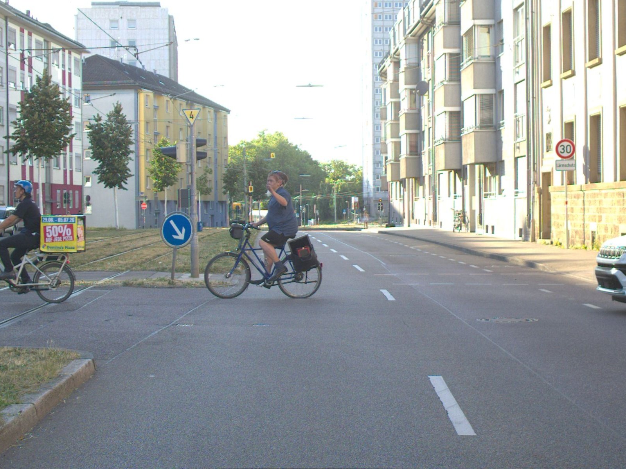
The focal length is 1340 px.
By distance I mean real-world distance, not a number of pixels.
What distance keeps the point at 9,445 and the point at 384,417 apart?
2813 mm

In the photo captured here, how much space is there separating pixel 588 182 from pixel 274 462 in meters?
32.8

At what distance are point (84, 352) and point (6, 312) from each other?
243 inches

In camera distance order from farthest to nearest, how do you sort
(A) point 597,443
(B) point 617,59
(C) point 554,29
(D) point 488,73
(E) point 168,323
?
(D) point 488,73, (C) point 554,29, (B) point 617,59, (E) point 168,323, (A) point 597,443

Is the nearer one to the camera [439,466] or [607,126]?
[439,466]

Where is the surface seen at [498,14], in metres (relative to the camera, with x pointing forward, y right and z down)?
(53.51, 7.38, -8.72)

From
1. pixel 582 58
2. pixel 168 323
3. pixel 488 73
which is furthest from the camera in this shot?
pixel 488 73

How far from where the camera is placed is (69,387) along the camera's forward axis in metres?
10.0

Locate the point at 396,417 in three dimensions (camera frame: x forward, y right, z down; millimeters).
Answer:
(9548, 594, 1296)

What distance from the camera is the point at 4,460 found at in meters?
7.68

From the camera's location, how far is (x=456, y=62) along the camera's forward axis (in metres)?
63.3

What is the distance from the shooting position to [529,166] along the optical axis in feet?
162

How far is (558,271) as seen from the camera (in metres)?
30.8

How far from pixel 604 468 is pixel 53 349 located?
6437 millimetres

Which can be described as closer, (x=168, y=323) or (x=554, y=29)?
(x=168, y=323)

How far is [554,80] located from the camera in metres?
44.9

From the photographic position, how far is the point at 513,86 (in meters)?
52.2

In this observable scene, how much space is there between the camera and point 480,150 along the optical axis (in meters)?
55.3

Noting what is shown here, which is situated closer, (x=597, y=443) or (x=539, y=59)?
(x=597, y=443)

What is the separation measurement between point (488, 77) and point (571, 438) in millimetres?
45621

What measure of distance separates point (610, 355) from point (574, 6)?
29720mm

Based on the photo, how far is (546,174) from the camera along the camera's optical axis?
45683 millimetres

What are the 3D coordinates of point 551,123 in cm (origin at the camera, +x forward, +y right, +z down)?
(4539, 805, -374)
